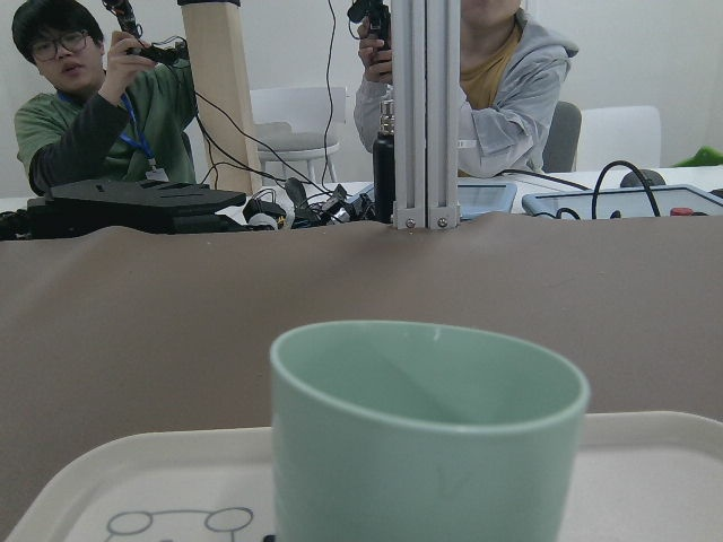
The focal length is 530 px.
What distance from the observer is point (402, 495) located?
0.130 meters

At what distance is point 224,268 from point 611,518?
1.237ft

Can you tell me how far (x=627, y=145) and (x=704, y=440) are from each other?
7.054 feet

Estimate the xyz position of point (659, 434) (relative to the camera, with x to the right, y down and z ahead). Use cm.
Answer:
(13.8, 7.4, 24.3)

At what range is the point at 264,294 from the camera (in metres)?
0.430

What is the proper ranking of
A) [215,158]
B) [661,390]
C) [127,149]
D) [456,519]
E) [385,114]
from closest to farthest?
1. [456,519]
2. [661,390]
3. [385,114]
4. [215,158]
5. [127,149]

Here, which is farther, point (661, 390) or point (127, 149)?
point (127, 149)

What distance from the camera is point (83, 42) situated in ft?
3.988

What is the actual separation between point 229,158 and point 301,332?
1.055 meters

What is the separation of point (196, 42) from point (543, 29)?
0.767 meters

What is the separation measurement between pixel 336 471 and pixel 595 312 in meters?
0.293

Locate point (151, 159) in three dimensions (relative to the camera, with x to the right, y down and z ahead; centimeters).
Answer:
(-56.3, -30.7, 140.8)

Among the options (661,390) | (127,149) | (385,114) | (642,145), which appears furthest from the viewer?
(642,145)

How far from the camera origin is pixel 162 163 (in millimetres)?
1438

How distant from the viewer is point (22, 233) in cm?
78.2

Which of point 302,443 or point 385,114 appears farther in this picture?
point 385,114

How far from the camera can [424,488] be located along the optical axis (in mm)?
130

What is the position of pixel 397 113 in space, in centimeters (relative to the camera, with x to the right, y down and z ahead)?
(3.4, -15.7, 51.1)

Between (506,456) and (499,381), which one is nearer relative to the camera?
(506,456)

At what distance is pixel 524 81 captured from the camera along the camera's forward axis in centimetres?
117.7

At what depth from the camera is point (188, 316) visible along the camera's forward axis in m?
0.401

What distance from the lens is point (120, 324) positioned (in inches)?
15.56

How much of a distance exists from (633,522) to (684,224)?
421 millimetres
